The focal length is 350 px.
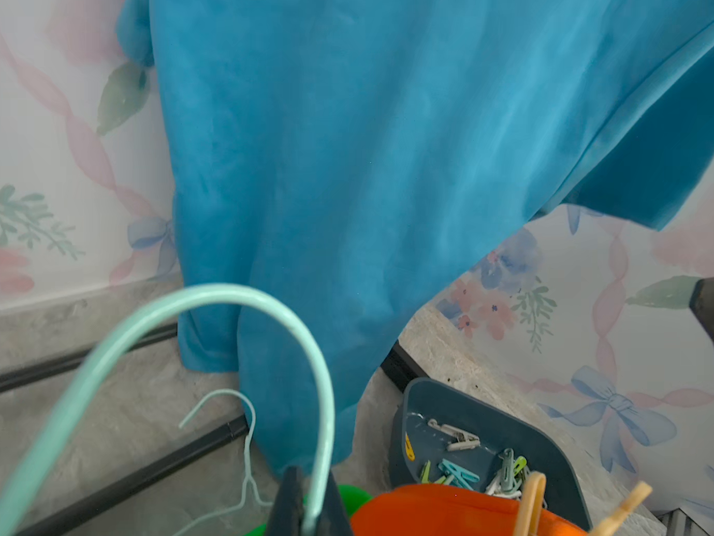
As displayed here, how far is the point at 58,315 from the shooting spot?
413 mm

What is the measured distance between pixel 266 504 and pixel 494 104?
41.0cm

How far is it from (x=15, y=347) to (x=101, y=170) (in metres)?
0.228

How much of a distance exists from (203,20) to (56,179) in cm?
26.6

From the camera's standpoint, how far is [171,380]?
41.7cm

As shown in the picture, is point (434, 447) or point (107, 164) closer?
point (107, 164)

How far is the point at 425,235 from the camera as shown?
27.5 cm

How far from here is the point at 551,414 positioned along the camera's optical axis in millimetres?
732

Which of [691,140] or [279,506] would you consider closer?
[279,506]

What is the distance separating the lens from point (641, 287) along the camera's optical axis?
0.612 m

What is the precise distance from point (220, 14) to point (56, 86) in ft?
0.689

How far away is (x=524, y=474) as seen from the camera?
52.4 centimetres

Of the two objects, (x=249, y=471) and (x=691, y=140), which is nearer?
(x=691, y=140)

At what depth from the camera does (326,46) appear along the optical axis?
0.914 feet

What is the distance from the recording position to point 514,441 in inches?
21.25

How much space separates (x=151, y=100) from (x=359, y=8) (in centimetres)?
29.5

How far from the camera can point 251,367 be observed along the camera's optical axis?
0.395m

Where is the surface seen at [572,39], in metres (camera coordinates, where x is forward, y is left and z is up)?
(0.248, -0.133, 0.134)

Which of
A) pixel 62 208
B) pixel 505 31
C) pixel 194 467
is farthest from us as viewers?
pixel 62 208

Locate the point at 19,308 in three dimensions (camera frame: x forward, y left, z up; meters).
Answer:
(0.404, 0.452, -0.050)

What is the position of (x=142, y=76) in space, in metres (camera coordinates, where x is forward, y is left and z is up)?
(0.388, 0.255, 0.211)

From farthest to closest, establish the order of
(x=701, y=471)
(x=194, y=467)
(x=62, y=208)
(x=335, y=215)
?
(x=701, y=471)
(x=62, y=208)
(x=194, y=467)
(x=335, y=215)

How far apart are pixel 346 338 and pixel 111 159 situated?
14.57 inches
